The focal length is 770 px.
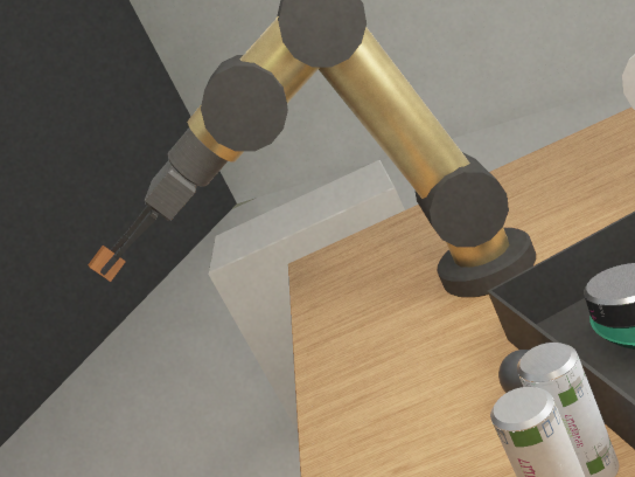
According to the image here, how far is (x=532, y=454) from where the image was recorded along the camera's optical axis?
2.029 feet

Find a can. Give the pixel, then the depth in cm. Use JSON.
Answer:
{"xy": [629, 296], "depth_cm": 78.2}

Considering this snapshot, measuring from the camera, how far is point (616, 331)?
865 mm

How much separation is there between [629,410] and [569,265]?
0.300 meters

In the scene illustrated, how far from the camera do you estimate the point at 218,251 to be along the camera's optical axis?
2374 millimetres

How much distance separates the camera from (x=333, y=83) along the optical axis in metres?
1.019

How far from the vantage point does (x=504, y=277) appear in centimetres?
107.1

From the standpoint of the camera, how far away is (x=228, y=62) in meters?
1.015

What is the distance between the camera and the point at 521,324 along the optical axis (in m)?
0.871

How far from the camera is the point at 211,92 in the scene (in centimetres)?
95.4

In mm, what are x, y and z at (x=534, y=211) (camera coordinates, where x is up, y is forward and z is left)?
(45, 1258, -352)

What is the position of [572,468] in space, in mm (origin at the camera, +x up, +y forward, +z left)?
(-189, 632, -210)
